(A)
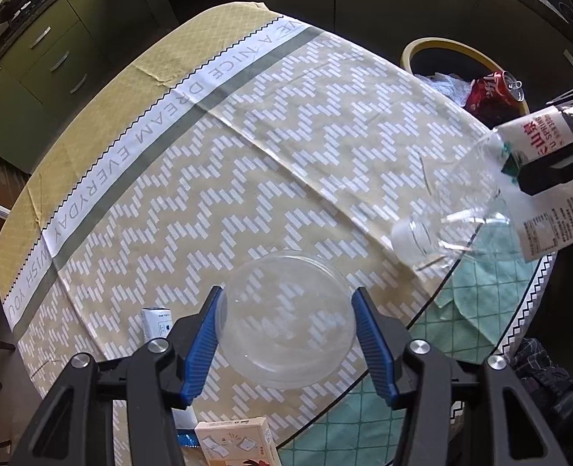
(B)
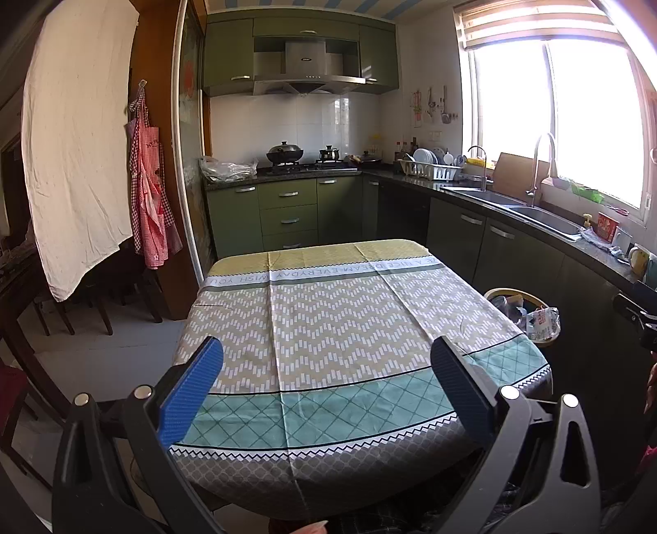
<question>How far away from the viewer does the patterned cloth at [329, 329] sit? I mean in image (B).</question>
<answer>41.6 cm</answer>
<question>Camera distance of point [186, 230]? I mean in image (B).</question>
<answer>127.0 cm</answer>
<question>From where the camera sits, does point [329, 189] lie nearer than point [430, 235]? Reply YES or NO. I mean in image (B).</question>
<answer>NO</answer>
